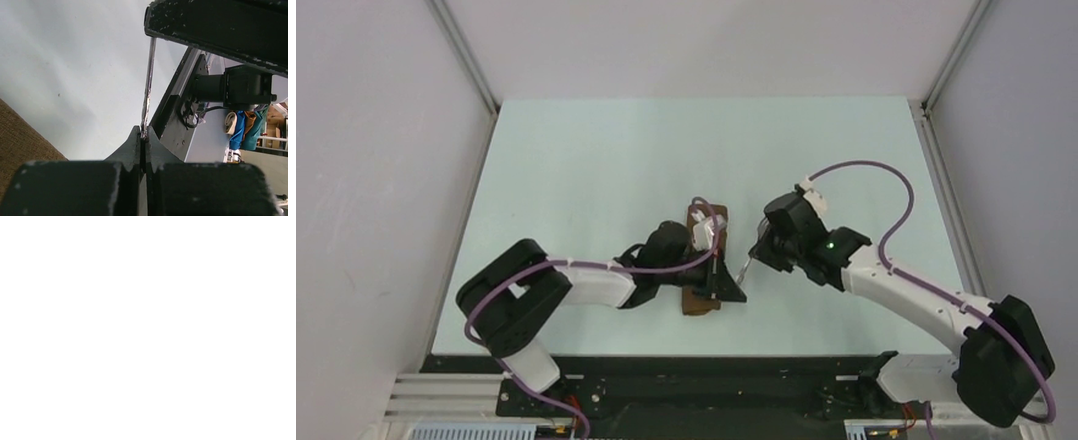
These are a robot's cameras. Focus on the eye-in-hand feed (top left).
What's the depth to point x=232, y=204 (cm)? 3.0 cm
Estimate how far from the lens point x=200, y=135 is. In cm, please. 47.9 cm
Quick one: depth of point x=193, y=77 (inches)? 15.6 in
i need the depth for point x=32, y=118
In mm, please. 143 mm
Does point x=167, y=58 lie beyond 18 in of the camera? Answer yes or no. no
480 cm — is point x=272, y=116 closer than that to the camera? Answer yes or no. yes
